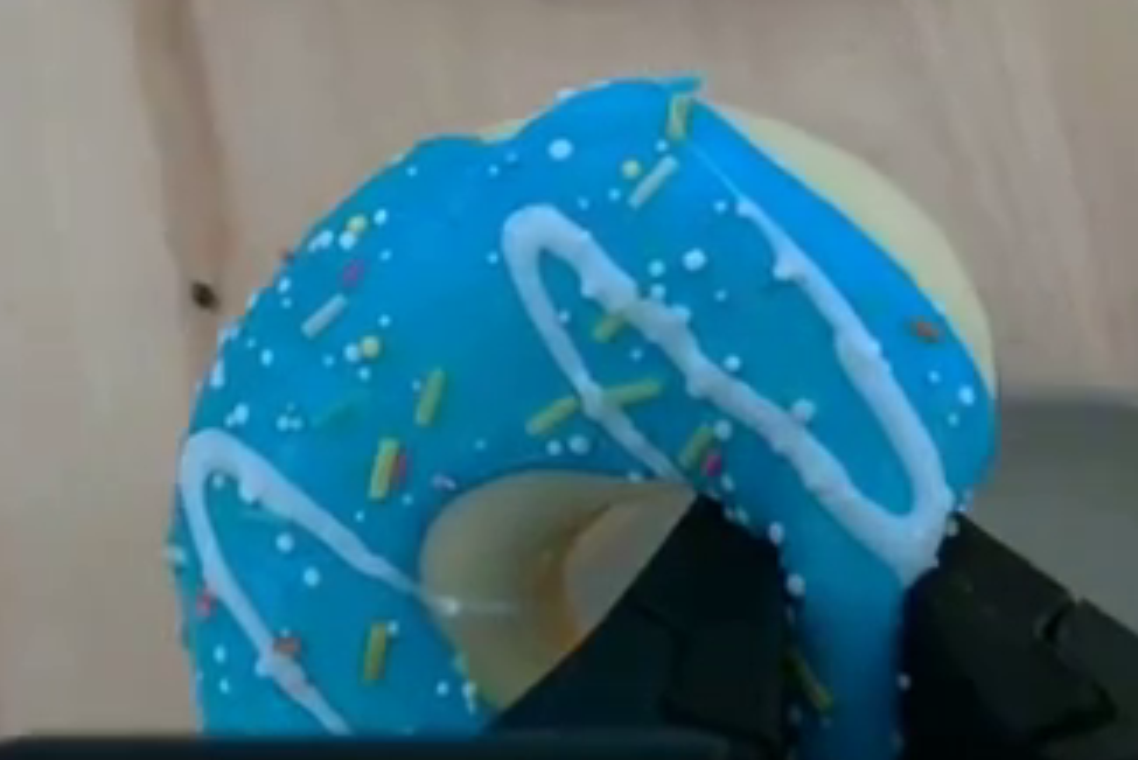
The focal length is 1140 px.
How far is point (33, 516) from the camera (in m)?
0.177
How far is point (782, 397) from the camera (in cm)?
8.0
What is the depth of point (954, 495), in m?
0.081
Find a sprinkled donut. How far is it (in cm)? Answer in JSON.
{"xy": [590, 320], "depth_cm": 8.3}
